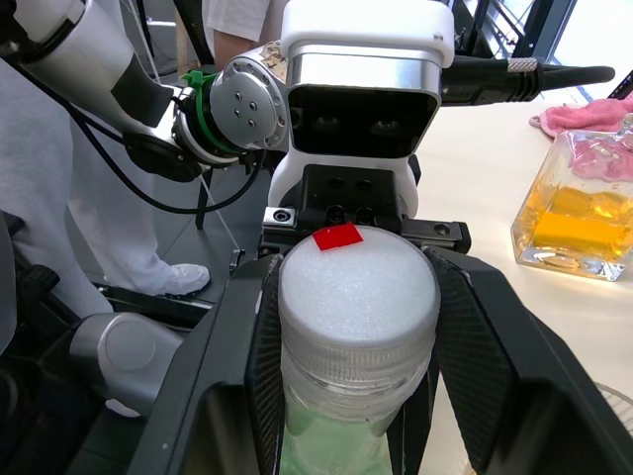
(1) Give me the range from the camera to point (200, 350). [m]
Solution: 0.063
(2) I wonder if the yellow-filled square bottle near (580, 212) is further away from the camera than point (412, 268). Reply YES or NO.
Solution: YES.
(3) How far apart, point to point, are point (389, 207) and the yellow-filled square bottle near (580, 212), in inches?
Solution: 11.1
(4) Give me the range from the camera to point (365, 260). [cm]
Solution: 9.1
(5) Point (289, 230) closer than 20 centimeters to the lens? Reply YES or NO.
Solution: YES.
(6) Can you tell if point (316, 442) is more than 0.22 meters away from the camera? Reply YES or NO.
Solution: NO.
